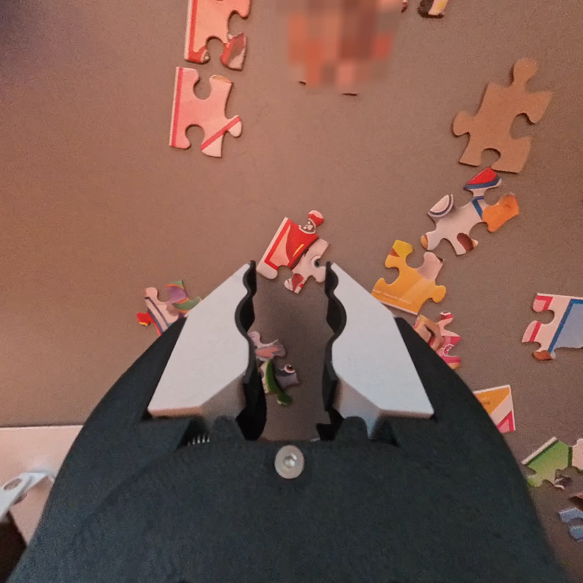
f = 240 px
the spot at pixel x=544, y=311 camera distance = 15.4 cm
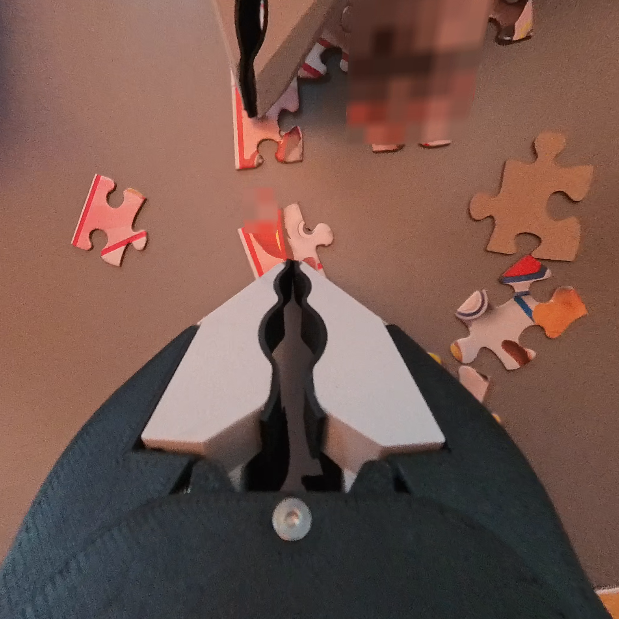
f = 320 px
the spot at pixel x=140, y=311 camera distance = 16.7 cm
